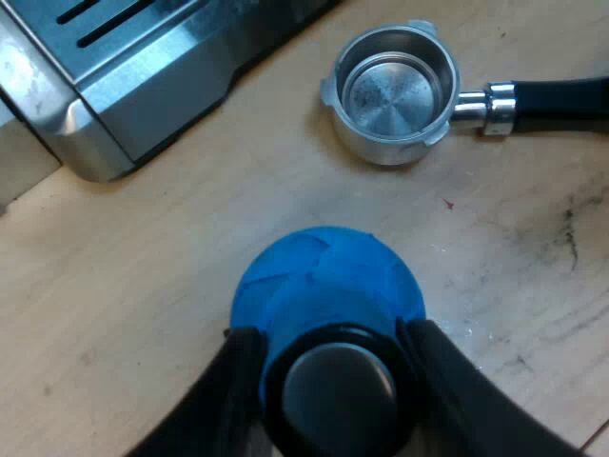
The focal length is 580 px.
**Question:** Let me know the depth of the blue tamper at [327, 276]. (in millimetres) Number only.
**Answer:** 130

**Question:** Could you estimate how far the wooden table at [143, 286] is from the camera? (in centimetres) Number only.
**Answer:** 27.7

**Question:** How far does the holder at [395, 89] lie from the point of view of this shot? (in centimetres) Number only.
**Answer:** 28.4

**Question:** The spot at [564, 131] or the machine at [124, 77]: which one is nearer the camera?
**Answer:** machine at [124, 77]

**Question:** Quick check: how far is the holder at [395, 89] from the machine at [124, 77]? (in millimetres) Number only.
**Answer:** 126

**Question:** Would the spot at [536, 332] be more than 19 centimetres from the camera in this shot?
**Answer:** yes

